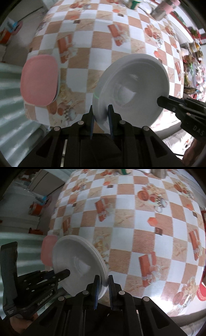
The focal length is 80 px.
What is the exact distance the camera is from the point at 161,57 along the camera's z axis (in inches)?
8.83

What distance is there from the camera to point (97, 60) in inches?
8.10

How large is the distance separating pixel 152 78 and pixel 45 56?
0.252 metres

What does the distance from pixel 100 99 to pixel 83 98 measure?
125 mm

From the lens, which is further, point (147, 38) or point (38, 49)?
point (147, 38)

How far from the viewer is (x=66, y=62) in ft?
0.653

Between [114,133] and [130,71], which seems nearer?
[114,133]

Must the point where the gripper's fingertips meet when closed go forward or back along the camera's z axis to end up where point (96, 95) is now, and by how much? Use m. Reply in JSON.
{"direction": "back", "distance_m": 0.039}

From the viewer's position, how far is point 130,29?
0.684ft

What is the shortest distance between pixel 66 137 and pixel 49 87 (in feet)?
0.489

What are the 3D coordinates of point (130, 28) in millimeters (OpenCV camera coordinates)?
(106, -213, 208)

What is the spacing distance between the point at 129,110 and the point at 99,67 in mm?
133

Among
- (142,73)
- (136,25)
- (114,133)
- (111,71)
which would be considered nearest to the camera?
(114,133)

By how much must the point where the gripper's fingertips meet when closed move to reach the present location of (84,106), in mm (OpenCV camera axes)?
(-46, 17, 79)

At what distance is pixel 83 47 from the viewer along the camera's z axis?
7.88 inches

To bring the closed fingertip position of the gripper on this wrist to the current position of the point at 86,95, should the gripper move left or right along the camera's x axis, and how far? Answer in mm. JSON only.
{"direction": "left", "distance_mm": 39}

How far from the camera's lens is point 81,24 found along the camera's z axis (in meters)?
0.194

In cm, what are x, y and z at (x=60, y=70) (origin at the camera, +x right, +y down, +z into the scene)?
(-11.5, -4.9, 19.9)

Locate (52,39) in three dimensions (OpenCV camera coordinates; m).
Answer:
(-0.157, -0.156, 0.187)

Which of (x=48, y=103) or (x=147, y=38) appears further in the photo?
(x=147, y=38)

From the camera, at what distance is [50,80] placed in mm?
168

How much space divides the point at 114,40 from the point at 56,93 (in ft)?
0.722

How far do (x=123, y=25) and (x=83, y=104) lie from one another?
11.49 inches

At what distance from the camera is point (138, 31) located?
21.1 cm

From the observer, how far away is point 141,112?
0.450 feet

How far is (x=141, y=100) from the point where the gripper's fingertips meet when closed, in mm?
81

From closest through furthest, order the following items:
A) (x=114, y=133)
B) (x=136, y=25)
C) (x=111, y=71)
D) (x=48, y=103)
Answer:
(x=114, y=133), (x=111, y=71), (x=48, y=103), (x=136, y=25)
